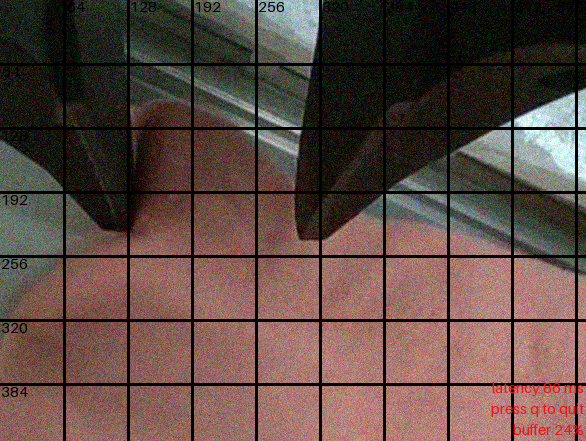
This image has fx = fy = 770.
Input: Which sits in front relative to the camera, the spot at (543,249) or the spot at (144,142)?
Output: the spot at (144,142)
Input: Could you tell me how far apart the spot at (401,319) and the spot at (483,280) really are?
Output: 0.021 m
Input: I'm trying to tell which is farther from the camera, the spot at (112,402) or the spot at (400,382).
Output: the spot at (400,382)
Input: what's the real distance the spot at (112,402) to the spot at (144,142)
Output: 0.057 m
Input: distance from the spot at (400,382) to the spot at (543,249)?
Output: 0.075 m
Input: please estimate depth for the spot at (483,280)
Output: 0.173 m
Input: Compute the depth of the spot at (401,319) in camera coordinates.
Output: 0.166 m
